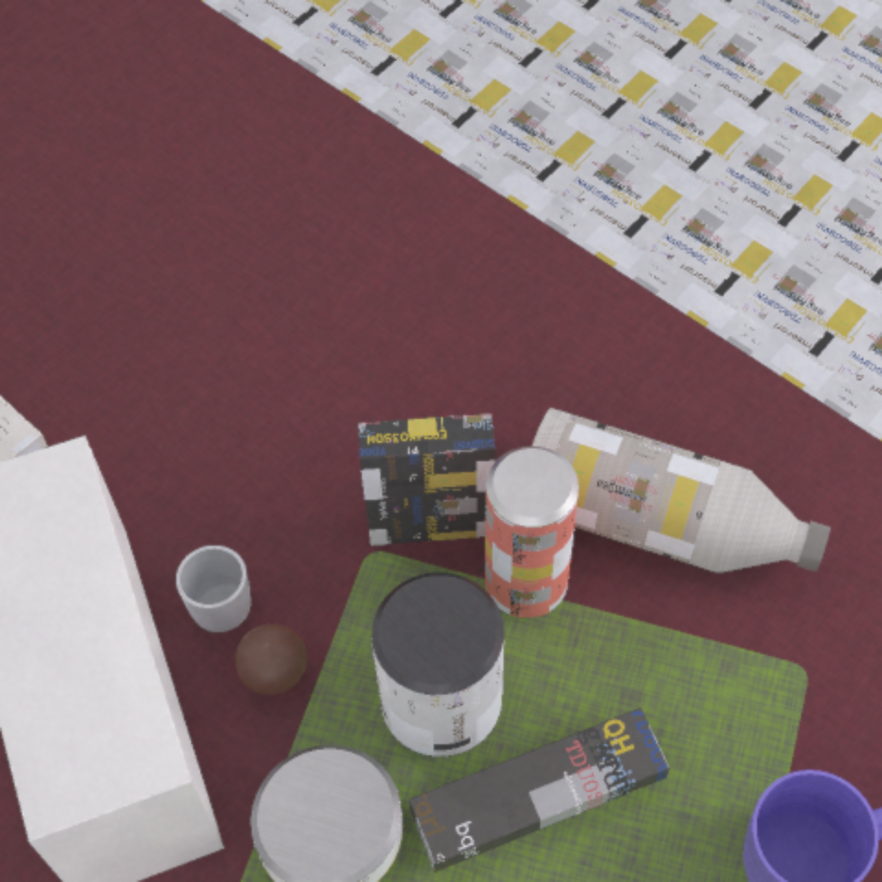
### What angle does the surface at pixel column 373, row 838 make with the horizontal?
around 1 degree

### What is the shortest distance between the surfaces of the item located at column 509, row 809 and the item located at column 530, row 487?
around 84mm

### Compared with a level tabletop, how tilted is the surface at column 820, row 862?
around 0 degrees

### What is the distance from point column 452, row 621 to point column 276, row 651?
around 127mm

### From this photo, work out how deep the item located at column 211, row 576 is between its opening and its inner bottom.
around 35mm

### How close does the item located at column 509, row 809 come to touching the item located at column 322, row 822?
around 6mm

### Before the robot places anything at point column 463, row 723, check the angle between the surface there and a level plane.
around 90 degrees

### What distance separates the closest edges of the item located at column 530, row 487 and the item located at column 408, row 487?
around 14mm

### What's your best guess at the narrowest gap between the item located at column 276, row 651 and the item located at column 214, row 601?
around 17mm

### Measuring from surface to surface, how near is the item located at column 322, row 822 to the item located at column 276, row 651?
around 44mm

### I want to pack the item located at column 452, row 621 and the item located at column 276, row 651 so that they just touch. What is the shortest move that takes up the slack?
around 47mm

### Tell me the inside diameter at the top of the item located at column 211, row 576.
around 38mm

